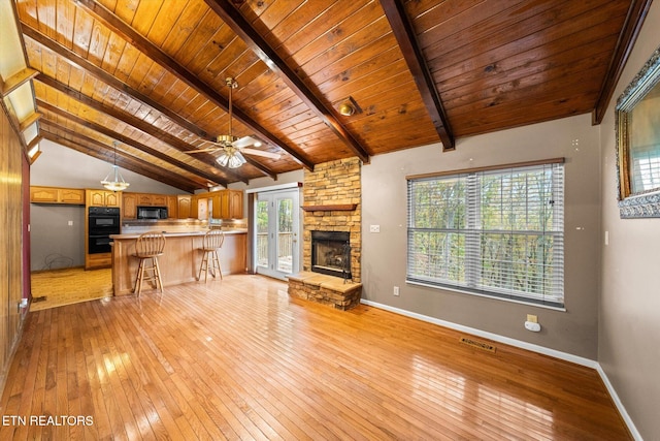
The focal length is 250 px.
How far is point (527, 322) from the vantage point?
8.56 feet

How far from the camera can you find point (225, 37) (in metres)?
2.41

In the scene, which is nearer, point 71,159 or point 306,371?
point 306,371

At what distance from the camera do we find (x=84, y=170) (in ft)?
22.8

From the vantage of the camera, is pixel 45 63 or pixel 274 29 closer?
pixel 274 29

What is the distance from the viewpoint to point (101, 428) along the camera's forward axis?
1.62 metres

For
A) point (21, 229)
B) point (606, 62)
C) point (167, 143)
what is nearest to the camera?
point (606, 62)

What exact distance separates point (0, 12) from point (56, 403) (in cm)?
266

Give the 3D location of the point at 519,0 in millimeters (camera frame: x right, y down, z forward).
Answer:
(1287, -1494, 1686)

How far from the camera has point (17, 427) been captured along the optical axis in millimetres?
1614

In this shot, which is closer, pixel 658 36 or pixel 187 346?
pixel 658 36

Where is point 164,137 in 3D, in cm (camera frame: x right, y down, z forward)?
(-318, -158, 476)

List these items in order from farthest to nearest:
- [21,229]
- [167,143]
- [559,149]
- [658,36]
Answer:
[167,143]
[21,229]
[559,149]
[658,36]

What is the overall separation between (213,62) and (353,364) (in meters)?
3.46

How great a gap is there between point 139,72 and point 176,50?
92 cm

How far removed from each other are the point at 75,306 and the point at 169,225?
455 centimetres

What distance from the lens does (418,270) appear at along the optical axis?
11.4 feet

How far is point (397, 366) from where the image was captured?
7.64ft

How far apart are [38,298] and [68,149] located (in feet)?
15.6

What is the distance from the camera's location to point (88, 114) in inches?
179

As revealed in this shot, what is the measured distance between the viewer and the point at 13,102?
236 cm

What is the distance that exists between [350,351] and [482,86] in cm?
291

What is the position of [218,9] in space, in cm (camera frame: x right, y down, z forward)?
(-90, -169, 199)
